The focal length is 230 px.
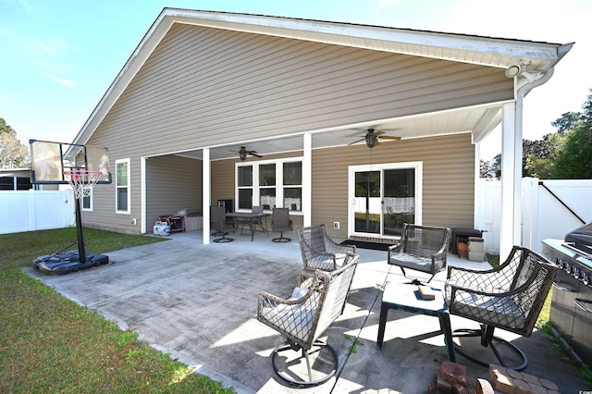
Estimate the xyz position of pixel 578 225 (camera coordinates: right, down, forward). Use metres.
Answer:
(5.78, 0.58, 4.78)

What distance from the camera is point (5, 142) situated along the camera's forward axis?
2258 centimetres

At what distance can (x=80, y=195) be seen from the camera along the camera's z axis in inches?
183

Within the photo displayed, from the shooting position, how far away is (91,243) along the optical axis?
6.98 meters

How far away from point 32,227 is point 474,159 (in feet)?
51.9

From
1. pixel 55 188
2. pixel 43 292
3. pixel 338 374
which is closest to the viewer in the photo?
pixel 338 374

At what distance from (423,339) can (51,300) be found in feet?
15.7

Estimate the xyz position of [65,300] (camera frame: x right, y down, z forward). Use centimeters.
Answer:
(-323, 144, 327)

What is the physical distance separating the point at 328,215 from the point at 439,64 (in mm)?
4901

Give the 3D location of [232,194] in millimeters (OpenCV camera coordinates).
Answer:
(-2617, -96, 9656)

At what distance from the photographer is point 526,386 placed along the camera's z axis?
1.42 meters

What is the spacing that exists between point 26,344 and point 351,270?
3.25 meters

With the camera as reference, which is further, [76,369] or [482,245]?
[482,245]

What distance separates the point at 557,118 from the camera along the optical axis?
81.1 feet

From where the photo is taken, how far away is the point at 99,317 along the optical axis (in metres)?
2.79

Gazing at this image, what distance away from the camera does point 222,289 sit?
3.58m

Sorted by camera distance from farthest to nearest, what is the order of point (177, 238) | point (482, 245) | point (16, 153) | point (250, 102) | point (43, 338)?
point (16, 153), point (177, 238), point (250, 102), point (482, 245), point (43, 338)

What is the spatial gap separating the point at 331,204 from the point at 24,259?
779cm

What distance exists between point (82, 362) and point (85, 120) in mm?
10562

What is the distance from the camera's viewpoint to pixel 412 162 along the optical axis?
250 inches

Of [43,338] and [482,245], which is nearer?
[43,338]

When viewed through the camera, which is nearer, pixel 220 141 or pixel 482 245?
pixel 482 245

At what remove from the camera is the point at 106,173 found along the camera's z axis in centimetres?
552
